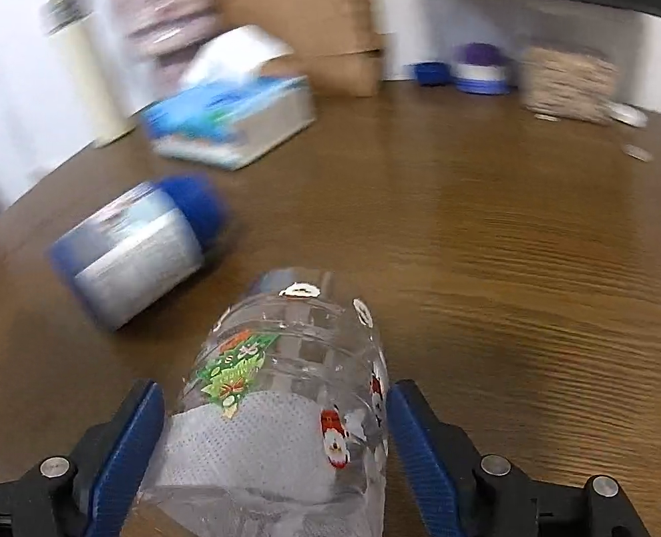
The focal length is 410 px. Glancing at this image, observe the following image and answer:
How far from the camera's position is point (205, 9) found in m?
0.443

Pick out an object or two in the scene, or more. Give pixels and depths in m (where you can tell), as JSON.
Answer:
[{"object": "clear plastic cup", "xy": [288, 424]}, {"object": "blue jar", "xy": [141, 251], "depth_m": 0.198}, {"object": "brown table", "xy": [549, 291], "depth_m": 0.193}]

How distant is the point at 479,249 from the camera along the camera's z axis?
0.737 ft

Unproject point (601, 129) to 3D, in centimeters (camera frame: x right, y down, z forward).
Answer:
(26.9, -13.4, 32.1)

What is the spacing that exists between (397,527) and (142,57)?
0.586 meters

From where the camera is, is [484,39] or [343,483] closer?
[343,483]

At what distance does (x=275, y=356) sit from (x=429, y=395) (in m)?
0.085

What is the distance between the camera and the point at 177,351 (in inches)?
7.89

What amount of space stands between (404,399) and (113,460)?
0.239 feet

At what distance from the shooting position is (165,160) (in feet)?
1.307

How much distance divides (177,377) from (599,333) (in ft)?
0.690

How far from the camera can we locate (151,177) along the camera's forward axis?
37.4 centimetres

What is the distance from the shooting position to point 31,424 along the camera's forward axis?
0.556 feet

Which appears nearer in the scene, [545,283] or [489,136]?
[545,283]

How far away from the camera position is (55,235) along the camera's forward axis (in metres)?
0.325

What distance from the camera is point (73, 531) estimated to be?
0.051 m

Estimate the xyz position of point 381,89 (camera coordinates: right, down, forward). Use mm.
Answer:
(66, -213, 457)

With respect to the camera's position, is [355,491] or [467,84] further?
[467,84]
